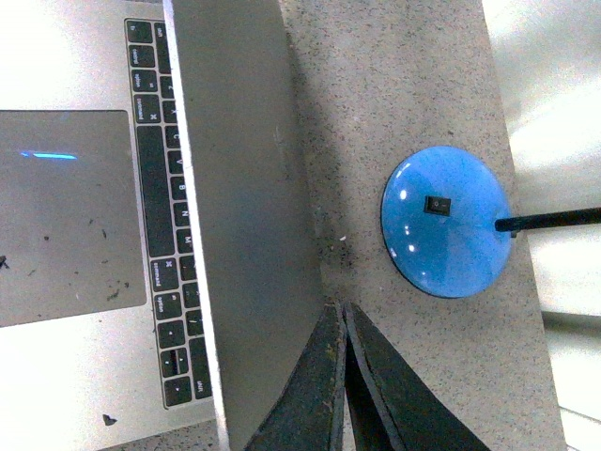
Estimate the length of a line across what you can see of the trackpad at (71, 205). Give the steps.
True size ≈ 13.3 cm
Edge pixels: (71, 112), (73, 315)
Apparent size = √((73 − 71)² + (315 − 112)²) = 203 px
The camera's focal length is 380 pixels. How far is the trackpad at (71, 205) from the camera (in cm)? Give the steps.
Distance = focal length × true size ÷ apparent size = 380 × 13.3 ÷ 203 = 24.9 cm
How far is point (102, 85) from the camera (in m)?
0.26
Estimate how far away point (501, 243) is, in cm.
33.5
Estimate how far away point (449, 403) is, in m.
0.32
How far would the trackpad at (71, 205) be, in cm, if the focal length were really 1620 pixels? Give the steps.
Distance = focal length × true size ÷ apparent size = 1620 × 13.3 ÷ 203 = 106.1 cm
